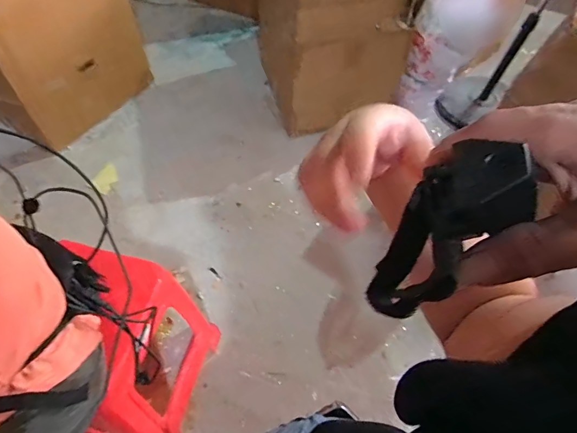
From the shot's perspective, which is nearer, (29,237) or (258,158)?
(29,237)

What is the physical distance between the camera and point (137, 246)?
1368 mm

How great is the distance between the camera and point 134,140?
64.17 inches

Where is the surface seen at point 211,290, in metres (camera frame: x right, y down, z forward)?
(-0.258, 0.246, 1.304)

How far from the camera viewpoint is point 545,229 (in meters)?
0.180

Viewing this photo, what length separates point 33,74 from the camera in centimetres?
141.3

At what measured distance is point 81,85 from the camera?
156.8cm

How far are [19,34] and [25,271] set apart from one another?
1225 mm

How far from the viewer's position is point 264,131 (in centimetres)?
166.5

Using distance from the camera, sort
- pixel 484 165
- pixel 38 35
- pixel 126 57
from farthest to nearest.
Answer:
pixel 126 57 > pixel 38 35 > pixel 484 165

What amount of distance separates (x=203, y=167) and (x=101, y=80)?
22.47 inches

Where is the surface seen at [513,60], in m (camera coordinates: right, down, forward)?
(0.802, -0.559, 1.473)

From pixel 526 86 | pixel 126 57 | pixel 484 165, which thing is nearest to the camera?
pixel 484 165

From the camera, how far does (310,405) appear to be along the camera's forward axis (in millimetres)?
1107

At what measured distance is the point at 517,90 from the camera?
1171 millimetres

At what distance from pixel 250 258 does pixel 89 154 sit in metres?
0.879

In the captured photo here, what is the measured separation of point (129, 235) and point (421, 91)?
1.239 m

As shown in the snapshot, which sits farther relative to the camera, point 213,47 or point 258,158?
point 213,47

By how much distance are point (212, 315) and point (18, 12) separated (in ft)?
3.927

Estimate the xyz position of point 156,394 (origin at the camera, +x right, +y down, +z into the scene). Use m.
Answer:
(-0.378, 0.509, 1.117)

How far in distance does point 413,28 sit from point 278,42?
49.8 cm

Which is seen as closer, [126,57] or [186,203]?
[186,203]

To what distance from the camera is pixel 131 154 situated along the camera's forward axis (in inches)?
63.39
